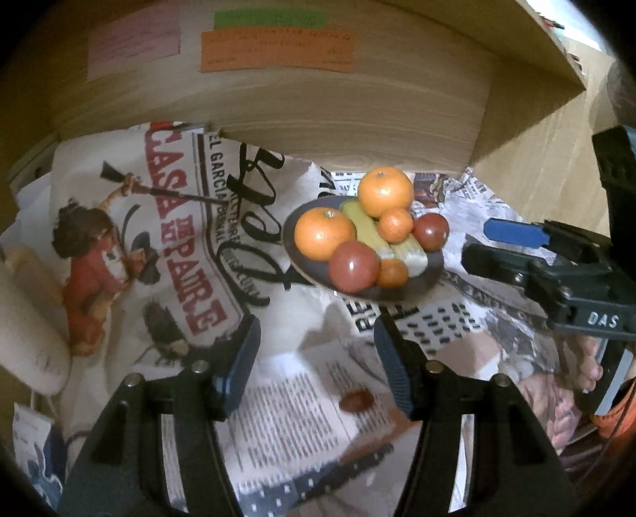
**Question:** How do pixel x=195, y=418 and pixel x=352, y=370 compare, which is closer to the camera? Answer in a sentence.
**Answer:** For pixel x=195, y=418 versus pixel x=352, y=370, closer to the camera is pixel x=195, y=418.

**Question:** From the camera, how far is pixel x=172, y=292 in millimetres? Answer in a sentence.
**Answer:** Relative to the camera, pixel x=172, y=292 sits at a depth of 215 millimetres.

**Question:** Depth-wise, which is further back, pixel x=305, y=235 or pixel x=406, y=364? Answer in a sentence.
**Answer:** Of pixel x=305, y=235 and pixel x=406, y=364, the more remote from the camera is pixel x=305, y=235.

**Question:** In terms of distance to the camera, which is greater: pixel x=350, y=64 or pixel x=167, y=88? Answer in a sentence.
**Answer:** Ranking pixel x=350, y=64 and pixel x=167, y=88 by depth, the farther comes out as pixel x=350, y=64.

